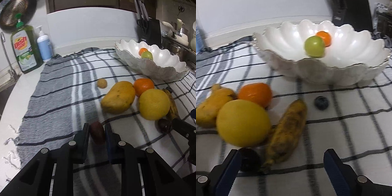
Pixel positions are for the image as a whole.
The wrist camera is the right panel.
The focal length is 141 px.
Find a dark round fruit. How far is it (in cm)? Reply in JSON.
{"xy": [250, 159], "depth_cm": 13.4}
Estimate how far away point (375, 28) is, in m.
0.426
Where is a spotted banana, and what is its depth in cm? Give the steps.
Location: (287, 132)
Opposite edges: (273, 130), (297, 144)
Apparent size = √((297 - 273)² + (144 - 130)²) = 28 px
Actual size ≈ 3.0 cm
Distance from the camera = focal length × actual size / apparent size = 141 × 3.0 / 28 = 15.1 cm
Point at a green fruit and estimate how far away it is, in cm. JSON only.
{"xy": [315, 46], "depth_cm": 26.6}
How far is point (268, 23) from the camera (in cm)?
44.6
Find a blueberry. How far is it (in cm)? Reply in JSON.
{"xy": [321, 102], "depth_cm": 18.9}
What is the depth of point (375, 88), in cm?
22.1
